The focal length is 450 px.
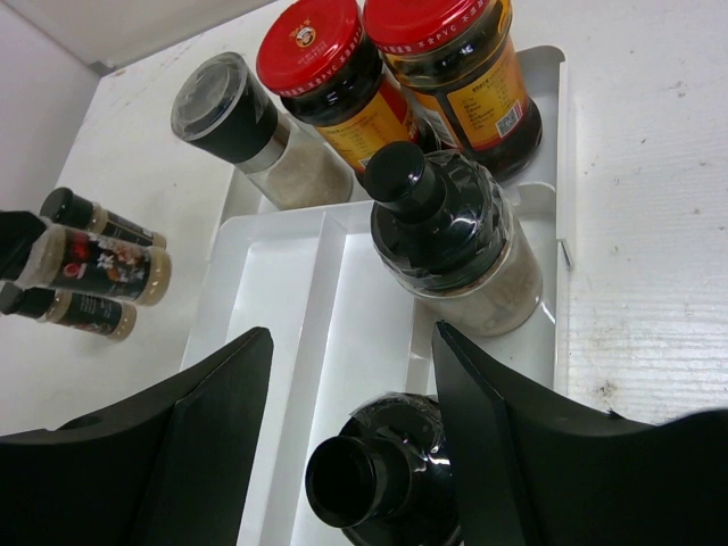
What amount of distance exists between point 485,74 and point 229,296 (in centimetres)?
26.1

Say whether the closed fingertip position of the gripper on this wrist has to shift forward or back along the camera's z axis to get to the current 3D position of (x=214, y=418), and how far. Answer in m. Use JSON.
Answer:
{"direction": "back", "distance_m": 0.054}

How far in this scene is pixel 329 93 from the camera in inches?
9.37

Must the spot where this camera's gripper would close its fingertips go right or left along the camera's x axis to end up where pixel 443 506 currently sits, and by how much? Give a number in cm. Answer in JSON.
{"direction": "right", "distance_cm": 3.0}

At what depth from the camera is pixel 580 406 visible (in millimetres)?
81

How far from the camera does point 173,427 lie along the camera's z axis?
0.08 m

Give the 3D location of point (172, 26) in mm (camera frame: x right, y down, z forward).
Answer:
(-288, -373, 659)

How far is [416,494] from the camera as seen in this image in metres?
0.14

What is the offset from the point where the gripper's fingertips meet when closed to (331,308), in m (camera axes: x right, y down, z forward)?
(-0.020, 0.004, 0.181)

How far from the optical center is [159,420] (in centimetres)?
7.4

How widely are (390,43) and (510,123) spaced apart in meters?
0.09

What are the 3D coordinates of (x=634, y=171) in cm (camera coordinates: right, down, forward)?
(16.1, -6.3, 26.5)

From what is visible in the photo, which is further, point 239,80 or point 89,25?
point 89,25

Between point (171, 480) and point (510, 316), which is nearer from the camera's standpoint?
point (171, 480)

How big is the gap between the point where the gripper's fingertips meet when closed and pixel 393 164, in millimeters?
63

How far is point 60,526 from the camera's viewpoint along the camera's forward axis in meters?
0.05

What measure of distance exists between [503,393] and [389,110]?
0.22 metres

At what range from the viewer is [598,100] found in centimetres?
29.1

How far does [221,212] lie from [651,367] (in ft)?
1.05

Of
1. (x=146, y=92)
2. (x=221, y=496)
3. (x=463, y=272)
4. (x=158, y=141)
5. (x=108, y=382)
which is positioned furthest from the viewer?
(x=146, y=92)

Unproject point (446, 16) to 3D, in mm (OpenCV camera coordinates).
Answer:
(35, -112, 191)

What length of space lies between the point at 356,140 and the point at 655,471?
255mm

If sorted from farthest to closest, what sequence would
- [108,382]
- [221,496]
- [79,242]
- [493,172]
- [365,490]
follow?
[108,382]
[493,172]
[79,242]
[365,490]
[221,496]

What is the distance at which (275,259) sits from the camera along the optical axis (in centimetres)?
37.7

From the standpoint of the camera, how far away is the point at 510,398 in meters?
0.08

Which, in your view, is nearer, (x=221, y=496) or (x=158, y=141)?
(x=221, y=496)

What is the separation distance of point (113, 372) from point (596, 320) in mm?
430
